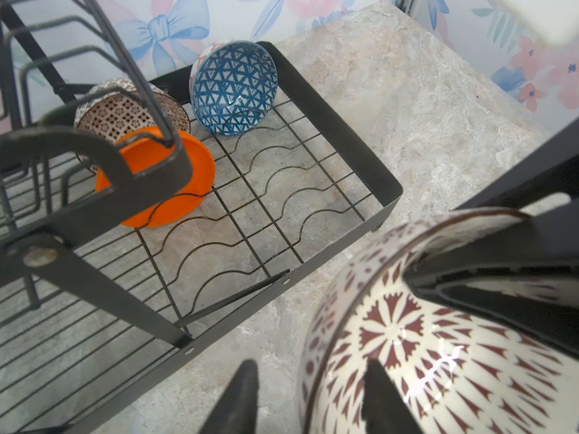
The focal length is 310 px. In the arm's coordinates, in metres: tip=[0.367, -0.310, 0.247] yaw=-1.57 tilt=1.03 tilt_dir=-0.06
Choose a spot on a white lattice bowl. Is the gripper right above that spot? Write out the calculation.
White lattice bowl: pixel (498, 399)
Spot straight below the gripper: (309, 376)
Offset right in the image ≈ 0.088 m
Offset up in the image ≈ -0.006 m
Image right, in the arm's axes = (cos(yaw), sin(yaw)) = (cos(-1.57), sin(-1.57)) = (0.001, -1.000)
Image up, in the arm's axes = (-sin(yaw), cos(yaw)) = (1.000, 0.001)
Move = offset right × image right + offset up × image up = 0.088 × (0.001, -1.000) + (-0.006) × (1.000, 0.001) = (-0.006, -0.088) m
Goal = tip + move = (0.367, -0.310) + (-0.006, -0.088) = (0.361, -0.398) m
Length of the move = √((-0.006)² + (-0.088)²) = 0.088 m
Lined up (within 0.02 m)? 0.088 ≥ 0.02, so no
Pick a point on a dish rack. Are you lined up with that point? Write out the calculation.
Dish rack: pixel (3, 266)
Spot straight below the gripper: (309, 376)
Offset right in the image ≈ -0.093 m
Offset up in the image ≈ 0.028 m
Image right, in the arm's axes = (cos(yaw), sin(yaw)) = (cos(-1.57), sin(-1.57)) = (0.001, -1.000)
Image up, in the arm's axes = (-sin(yaw), cos(yaw)) = (1.000, 0.001)
Move = offset right × image right + offset up × image up = -0.093 × (0.001, -1.000) + 0.028 × (1.000, 0.001) = (0.028, 0.093) m
Goal = tip + move = (0.367, -0.310) + (0.028, 0.093) = (0.395, -0.217) m
Length of the move = √(0.028² + 0.093²) = 0.097 m
Lined up (within 0.02 m)? 0.097 ≥ 0.02, so no
